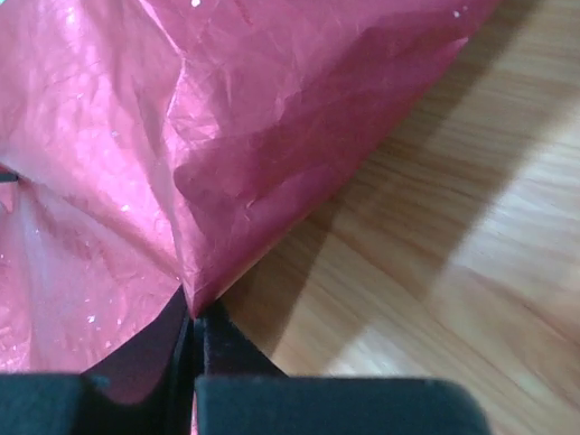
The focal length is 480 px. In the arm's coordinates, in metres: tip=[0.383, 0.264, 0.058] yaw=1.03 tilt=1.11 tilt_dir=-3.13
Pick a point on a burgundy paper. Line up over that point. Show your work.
Burgundy paper: pixel (239, 53)
Spot straight below the gripper: (278, 283)
Offset right in the picture ≈ 0.029 m, after correcting for the viewing angle (in raw pixels, the point is left of the landing spot)
Offset up in the picture ≈ 0.063 m
Picture right, in the arm's axes = (cos(yaw), sin(yaw)) = (cos(1.03), sin(1.03)) = (0.515, 0.857)
Picture up, in the arm's axes = (-sin(yaw), cos(yaw)) = (-0.857, 0.515)
Move = offset right * picture right + offset up * picture up = 0.029 * (0.515, 0.857) + 0.063 * (-0.857, 0.515) = (-0.039, 0.057) m
Goal = tip + move = (0.383, 0.264) + (-0.039, 0.057) = (0.344, 0.321) m
Distance to move = sqrt((-0.039)^2 + 0.057^2) = 0.069 m
Lined up to begin with (within 0.02 m)? 0.069 >= 0.02, so no
